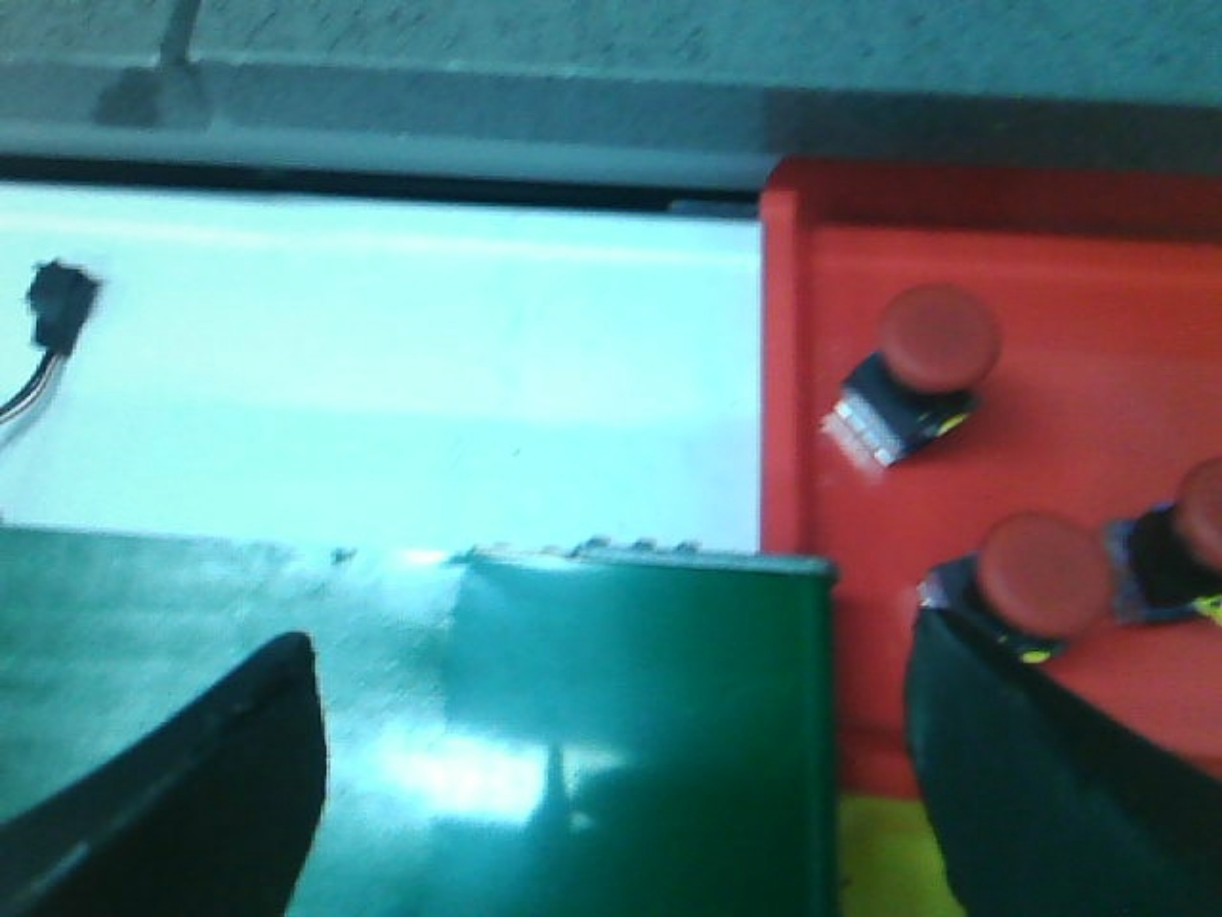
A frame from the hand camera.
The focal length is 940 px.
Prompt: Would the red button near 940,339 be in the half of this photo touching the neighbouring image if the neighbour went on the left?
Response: no

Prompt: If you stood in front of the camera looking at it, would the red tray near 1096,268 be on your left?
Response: yes

